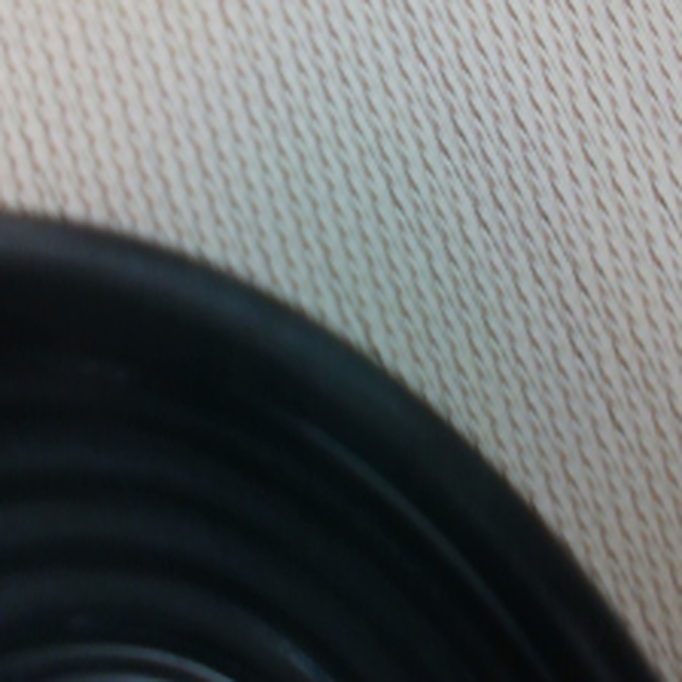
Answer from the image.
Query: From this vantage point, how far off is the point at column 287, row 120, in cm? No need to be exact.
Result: 10 centimetres
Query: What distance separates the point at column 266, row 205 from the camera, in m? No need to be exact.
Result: 0.10 metres
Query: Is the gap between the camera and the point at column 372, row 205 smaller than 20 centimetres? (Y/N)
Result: Y
